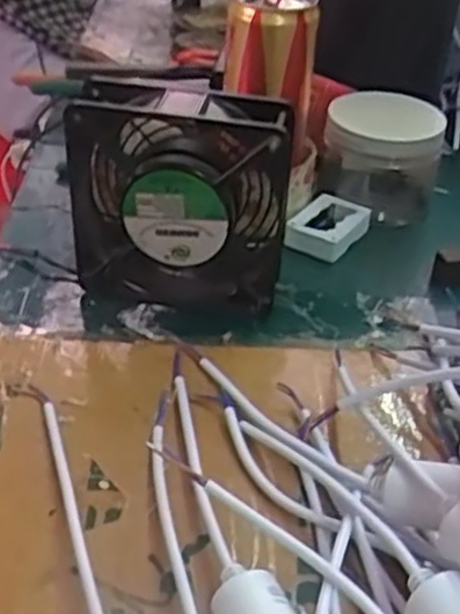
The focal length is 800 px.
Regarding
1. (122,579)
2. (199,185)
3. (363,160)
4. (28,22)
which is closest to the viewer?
(122,579)

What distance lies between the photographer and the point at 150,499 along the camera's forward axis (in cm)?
36.2

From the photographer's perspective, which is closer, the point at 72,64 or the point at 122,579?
the point at 122,579

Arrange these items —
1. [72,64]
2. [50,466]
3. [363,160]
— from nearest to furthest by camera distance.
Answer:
1. [50,466]
2. [363,160]
3. [72,64]

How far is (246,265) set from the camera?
1.580 ft

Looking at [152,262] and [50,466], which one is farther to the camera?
[152,262]

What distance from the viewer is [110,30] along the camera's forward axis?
35.31 inches

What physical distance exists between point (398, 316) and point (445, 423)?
0.318 ft

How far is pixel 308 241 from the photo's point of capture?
53.8cm

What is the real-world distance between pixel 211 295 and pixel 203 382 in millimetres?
76

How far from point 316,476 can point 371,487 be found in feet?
0.08

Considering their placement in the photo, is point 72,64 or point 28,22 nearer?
point 72,64

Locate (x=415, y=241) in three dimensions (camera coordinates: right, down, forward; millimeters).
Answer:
(128, -45, 556)

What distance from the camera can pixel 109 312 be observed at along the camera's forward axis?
19.49 inches

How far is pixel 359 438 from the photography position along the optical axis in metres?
0.41

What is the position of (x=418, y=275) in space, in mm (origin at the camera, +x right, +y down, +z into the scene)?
(123, -20, 522)

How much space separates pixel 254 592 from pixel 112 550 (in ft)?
0.24

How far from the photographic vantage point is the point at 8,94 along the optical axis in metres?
1.28

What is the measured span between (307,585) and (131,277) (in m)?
0.23

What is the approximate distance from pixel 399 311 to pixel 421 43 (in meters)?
0.42

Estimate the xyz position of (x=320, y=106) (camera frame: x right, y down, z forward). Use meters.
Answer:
(0.067, -0.148, 0.605)

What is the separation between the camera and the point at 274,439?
385 mm

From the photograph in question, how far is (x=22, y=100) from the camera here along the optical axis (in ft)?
4.16
